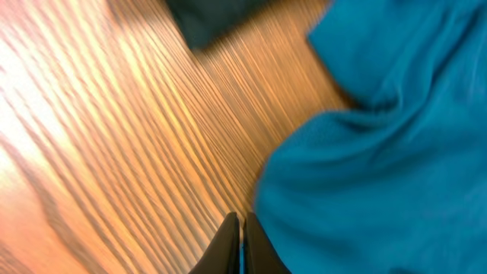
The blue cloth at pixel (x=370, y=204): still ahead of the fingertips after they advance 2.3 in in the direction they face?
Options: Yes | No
Yes
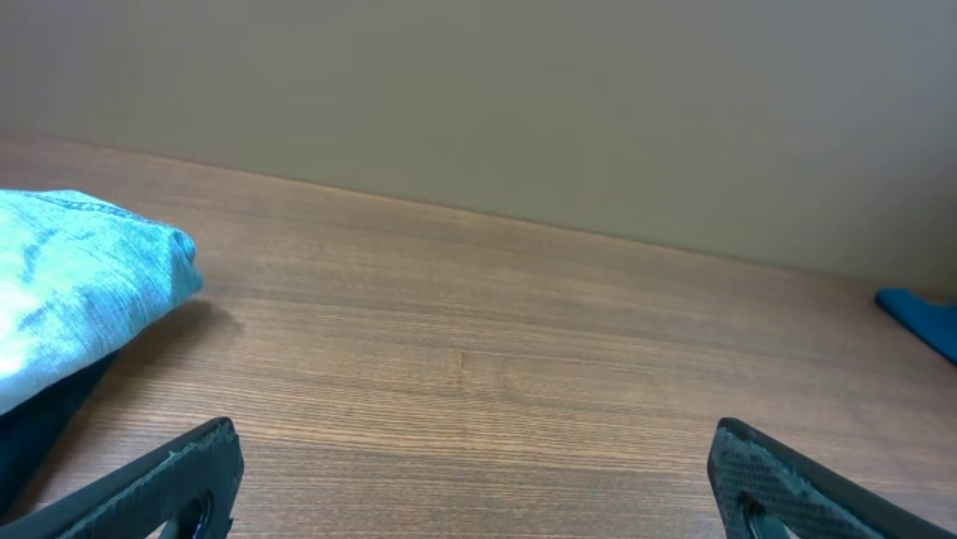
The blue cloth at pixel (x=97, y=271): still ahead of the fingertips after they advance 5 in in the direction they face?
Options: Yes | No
Yes
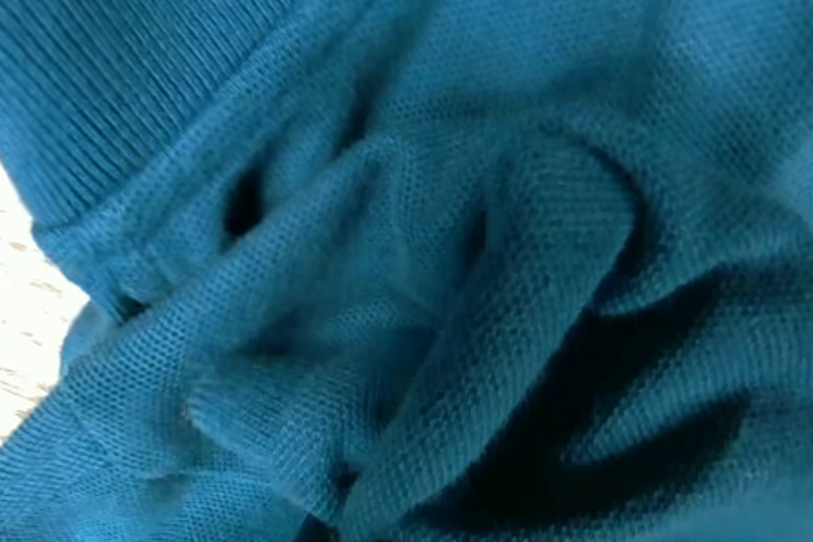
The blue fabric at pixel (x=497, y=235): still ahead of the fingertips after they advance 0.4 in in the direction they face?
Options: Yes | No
Yes
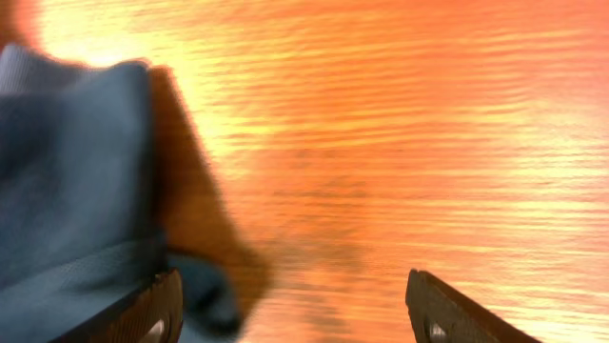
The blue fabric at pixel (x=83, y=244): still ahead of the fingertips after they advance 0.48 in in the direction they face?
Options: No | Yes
Yes
